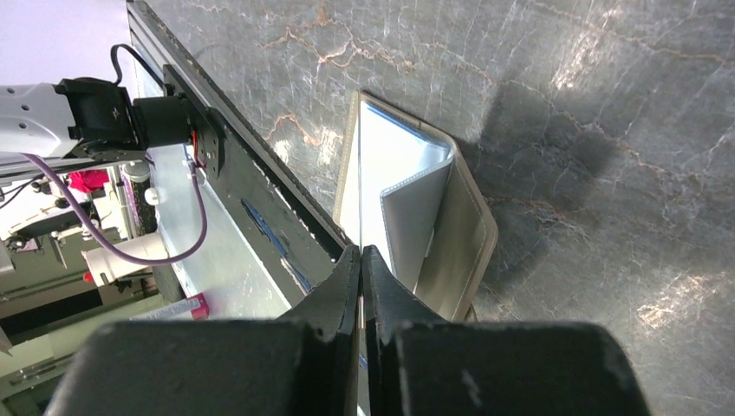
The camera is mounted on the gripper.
the spot at pixel (615,218) depth (from camera): 0.147 meters
the spot at pixel (478,79) range from camera: 0.177 meters
shallower of the spot at pixel (305,53) and the spot at pixel (37,22): the spot at pixel (305,53)
